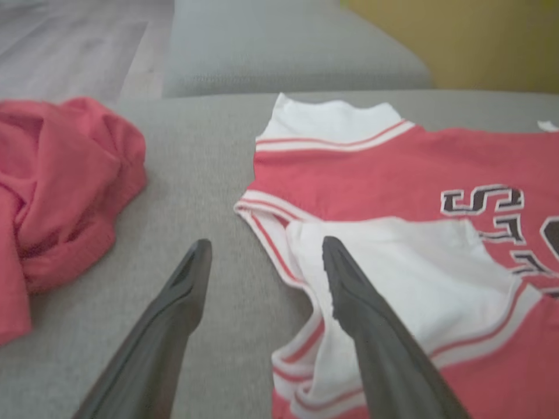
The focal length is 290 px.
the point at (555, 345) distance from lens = 15 centimetres
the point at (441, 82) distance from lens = 65 centimetres
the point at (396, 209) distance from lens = 22 centimetres
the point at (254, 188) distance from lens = 22 centimetres
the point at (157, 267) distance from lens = 17 centimetres
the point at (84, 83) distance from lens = 120 centimetres
